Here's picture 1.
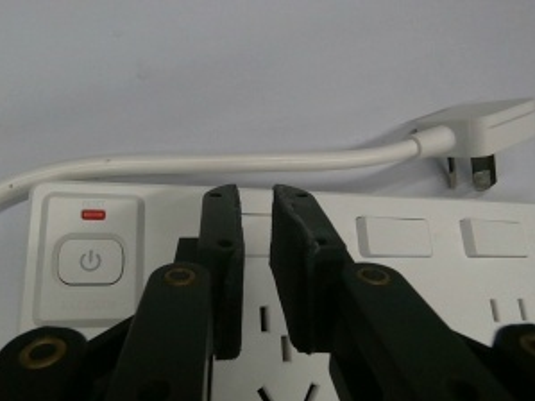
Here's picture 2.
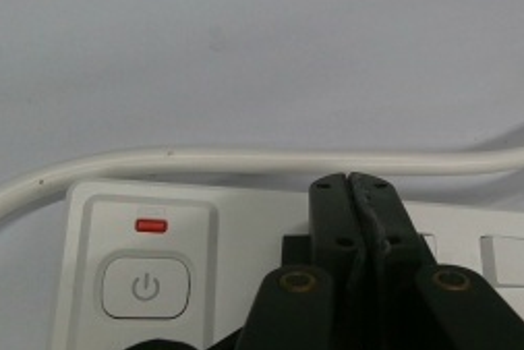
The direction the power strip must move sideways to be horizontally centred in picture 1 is left.
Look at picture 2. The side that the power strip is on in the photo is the left.
